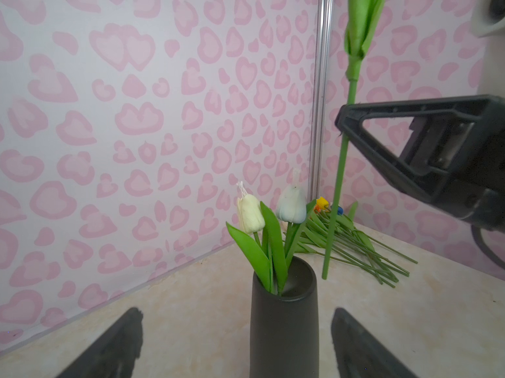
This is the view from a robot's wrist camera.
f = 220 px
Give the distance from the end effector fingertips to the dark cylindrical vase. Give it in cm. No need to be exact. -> About 16 cm.
